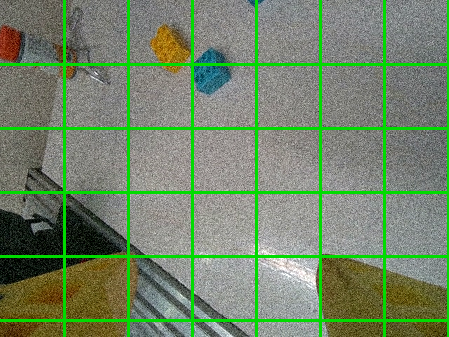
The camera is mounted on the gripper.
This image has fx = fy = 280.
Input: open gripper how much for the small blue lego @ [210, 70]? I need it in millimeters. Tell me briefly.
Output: It measures about 38 millimetres.
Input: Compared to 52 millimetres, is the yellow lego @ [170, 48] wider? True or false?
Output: False.
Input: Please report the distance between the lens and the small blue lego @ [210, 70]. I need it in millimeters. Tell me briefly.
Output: 267 millimetres from the camera.
